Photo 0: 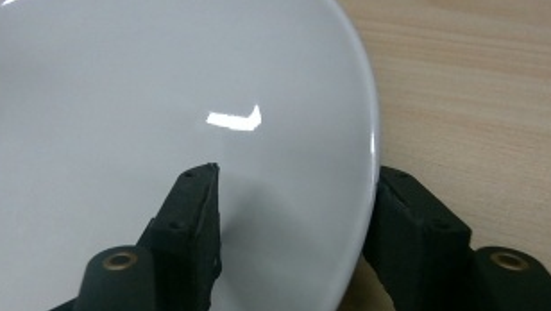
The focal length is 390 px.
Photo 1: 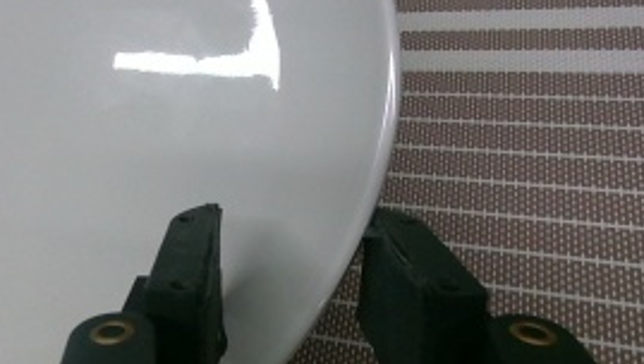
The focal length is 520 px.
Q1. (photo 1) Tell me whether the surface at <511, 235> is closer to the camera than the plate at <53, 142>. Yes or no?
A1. no

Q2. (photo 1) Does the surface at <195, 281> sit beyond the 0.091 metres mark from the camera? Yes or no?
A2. no

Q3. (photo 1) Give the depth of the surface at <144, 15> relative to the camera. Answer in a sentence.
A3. It's roughly 0.144 metres from the lens.

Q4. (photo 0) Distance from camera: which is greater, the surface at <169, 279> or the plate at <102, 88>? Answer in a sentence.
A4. The plate at <102, 88> is further.

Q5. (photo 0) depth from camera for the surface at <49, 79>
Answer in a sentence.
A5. I'd estimate 0.172 metres.

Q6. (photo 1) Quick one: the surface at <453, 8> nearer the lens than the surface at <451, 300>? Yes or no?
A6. no

